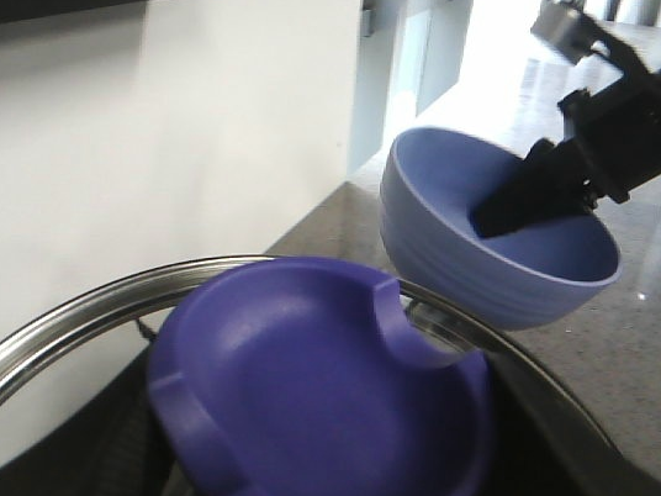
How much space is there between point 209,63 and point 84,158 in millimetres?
142

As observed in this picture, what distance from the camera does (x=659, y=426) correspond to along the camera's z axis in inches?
19.56

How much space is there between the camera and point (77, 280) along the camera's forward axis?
0.41 m

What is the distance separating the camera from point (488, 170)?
43.1 cm

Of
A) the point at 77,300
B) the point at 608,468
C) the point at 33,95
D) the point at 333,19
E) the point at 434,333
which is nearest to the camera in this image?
the point at 608,468

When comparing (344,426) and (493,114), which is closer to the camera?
(344,426)

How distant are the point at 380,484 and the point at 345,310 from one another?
0.04 metres

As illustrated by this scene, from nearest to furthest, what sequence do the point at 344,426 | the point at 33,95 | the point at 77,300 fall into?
the point at 344,426
the point at 77,300
the point at 33,95

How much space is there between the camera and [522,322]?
1.135 ft

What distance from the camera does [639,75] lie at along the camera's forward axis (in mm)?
371

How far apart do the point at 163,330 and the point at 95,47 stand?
0.31 metres

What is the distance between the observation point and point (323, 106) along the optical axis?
2.326 feet

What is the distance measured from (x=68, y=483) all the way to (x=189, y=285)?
121 mm

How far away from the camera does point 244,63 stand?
0.53 metres

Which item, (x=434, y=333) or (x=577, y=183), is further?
(x=577, y=183)

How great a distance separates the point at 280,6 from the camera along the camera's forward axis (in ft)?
1.82

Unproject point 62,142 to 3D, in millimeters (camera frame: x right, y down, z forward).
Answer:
(-161, -64, 365)

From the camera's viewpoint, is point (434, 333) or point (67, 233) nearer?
point (434, 333)

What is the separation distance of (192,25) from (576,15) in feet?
0.87

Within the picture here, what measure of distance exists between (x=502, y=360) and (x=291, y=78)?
546 mm

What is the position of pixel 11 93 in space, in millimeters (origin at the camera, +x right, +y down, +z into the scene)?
(-170, -83, 323)

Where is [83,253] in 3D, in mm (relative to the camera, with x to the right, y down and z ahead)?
(-166, 4, 410)

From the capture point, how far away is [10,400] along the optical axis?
15.1cm
